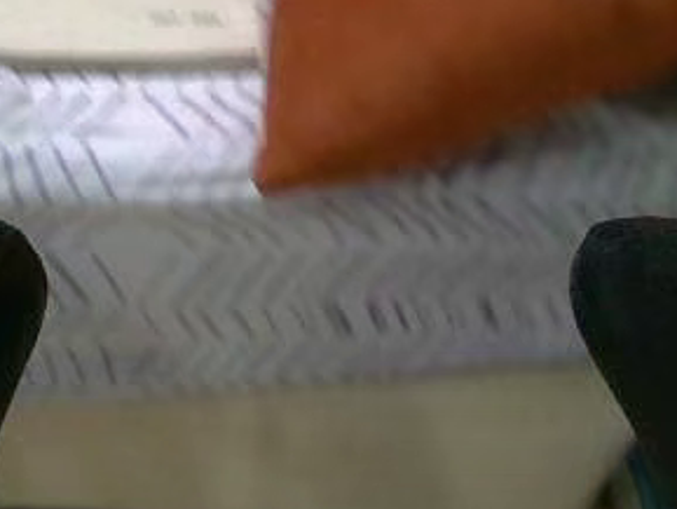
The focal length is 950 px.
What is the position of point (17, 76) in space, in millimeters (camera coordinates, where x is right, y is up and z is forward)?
(-171, 95, 485)

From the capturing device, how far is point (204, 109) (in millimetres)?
486

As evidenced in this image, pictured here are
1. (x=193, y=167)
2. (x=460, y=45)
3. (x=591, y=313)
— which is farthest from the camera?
(x=193, y=167)

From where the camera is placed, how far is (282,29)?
17.18 inches

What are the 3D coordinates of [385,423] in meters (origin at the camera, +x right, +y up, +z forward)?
(0.028, -0.106, 0.612)

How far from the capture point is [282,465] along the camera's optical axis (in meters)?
0.65

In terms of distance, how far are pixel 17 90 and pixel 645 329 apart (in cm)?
44.6

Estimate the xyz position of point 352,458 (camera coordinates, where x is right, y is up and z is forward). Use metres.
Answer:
(0.008, -0.135, 0.646)

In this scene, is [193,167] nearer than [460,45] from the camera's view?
No

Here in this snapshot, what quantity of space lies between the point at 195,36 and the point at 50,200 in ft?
0.40

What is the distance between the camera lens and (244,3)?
1.743ft

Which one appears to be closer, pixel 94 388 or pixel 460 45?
pixel 460 45

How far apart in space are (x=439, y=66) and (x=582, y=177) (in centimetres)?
13.9

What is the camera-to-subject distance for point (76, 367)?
1.812 feet

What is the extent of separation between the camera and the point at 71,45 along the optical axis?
1.627 feet

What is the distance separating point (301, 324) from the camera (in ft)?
1.76

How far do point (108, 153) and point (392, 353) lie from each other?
0.20m

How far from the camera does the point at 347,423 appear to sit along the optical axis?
2.000 feet

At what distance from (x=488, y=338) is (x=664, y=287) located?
47.3 centimetres

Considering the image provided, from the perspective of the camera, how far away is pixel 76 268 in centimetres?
50.0

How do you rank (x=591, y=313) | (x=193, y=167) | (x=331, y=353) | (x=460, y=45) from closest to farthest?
(x=591, y=313) → (x=460, y=45) → (x=193, y=167) → (x=331, y=353)

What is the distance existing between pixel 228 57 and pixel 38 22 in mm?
111

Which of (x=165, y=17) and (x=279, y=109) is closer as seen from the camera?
(x=279, y=109)
